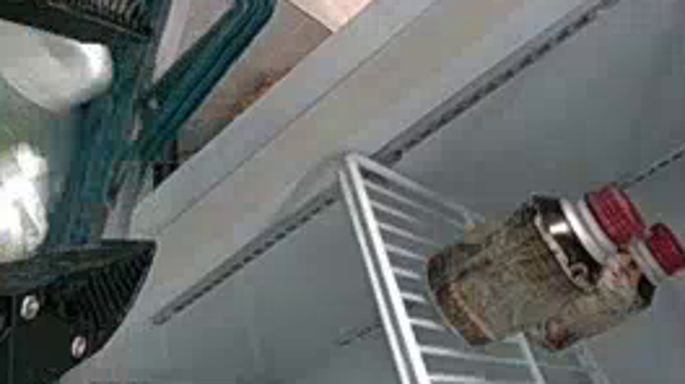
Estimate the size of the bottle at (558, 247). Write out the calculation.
Physical size ~ 12.9 cm
Opposite edges: (438, 310), (636, 207)
Size in pixels = sqrt((636 - 438)**2 + (310 - 207)**2) = 223 px
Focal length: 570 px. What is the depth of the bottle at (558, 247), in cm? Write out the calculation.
Distance = focal length * physical size / size in pixels = 570 * 12.9 / 223 = 33.0 cm
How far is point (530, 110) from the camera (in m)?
0.426
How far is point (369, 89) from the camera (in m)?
0.365
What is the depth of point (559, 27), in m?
0.359
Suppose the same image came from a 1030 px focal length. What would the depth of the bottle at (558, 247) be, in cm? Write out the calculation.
Distance = focal length * physical size / size in pixels = 1030 * 12.9 / 223 = 59.6 cm
